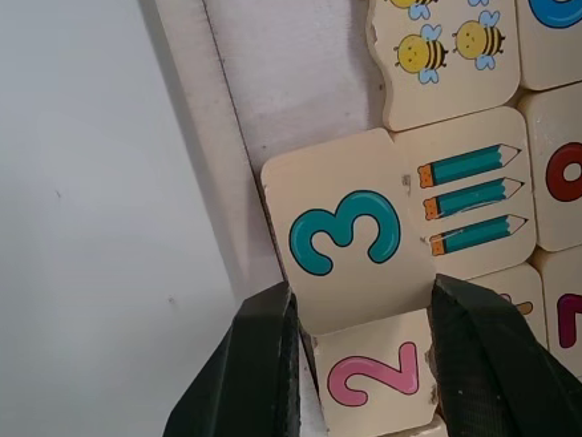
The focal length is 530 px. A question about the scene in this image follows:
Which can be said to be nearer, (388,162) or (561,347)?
(388,162)

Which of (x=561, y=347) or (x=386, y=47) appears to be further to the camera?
(x=561, y=347)

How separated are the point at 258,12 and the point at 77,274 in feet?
0.21

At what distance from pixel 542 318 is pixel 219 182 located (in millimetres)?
81

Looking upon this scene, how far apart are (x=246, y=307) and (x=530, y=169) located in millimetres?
67

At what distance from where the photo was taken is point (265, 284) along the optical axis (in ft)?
0.38

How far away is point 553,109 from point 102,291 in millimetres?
102

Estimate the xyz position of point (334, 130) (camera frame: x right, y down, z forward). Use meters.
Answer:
(0.009, -0.018, 0.106)

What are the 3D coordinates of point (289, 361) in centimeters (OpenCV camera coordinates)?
(0.0, 2.1, 7.7)

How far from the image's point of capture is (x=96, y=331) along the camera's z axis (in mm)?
117

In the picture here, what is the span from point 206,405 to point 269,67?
0.207 ft

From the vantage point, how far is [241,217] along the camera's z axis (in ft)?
0.36

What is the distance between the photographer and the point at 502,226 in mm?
112

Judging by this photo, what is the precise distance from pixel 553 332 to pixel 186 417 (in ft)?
0.31

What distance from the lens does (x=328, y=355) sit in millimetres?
117

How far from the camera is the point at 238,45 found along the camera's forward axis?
3.95 inches

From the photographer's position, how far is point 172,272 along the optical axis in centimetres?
11.4

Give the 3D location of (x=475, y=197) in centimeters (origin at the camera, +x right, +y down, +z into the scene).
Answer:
(3.9, -0.4, 11.0)

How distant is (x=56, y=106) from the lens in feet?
0.34

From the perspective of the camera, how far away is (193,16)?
98 mm
